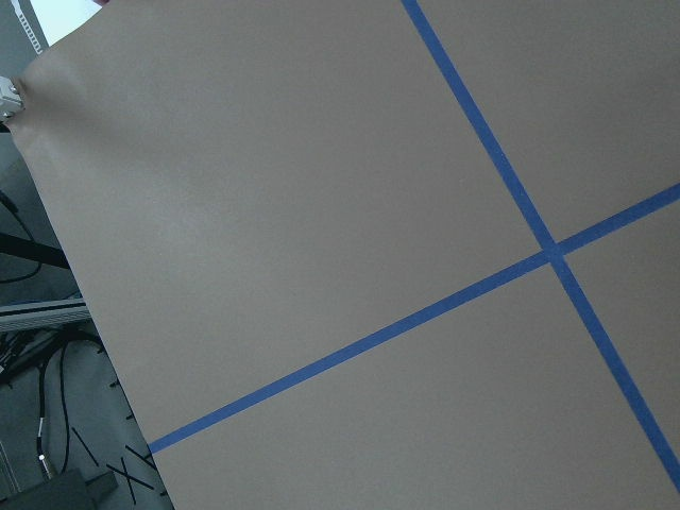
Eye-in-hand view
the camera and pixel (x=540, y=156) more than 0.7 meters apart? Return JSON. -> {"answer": false}
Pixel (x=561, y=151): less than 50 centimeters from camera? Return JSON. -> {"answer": true}
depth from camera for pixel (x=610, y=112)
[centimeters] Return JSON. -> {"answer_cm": 34.5}
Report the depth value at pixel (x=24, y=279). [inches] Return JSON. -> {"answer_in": 62.3}
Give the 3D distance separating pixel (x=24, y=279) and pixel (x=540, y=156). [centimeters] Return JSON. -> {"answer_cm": 169.3}
